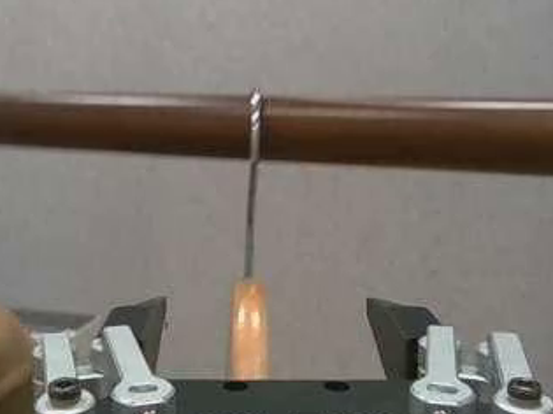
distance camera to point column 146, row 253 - 799 millimetres
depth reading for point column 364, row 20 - 804 millimetres
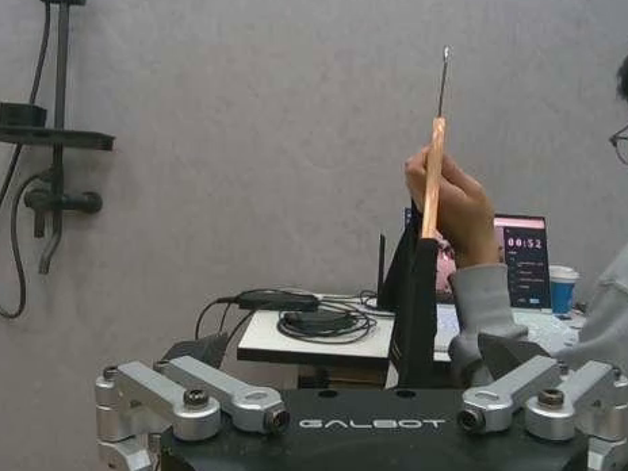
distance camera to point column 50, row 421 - 1328 millimetres
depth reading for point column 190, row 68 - 1197 millimetres
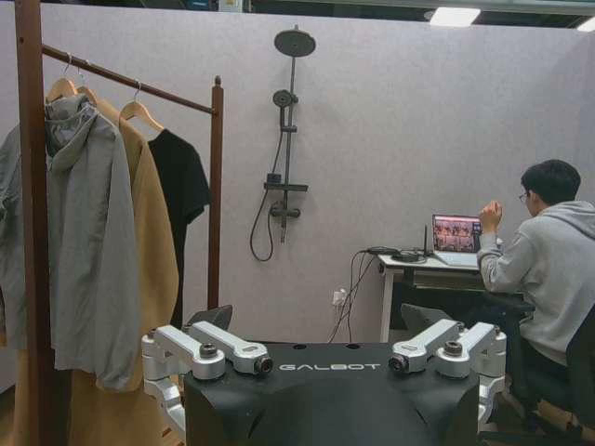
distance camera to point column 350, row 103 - 2065 millimetres
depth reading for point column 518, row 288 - 1295 millimetres
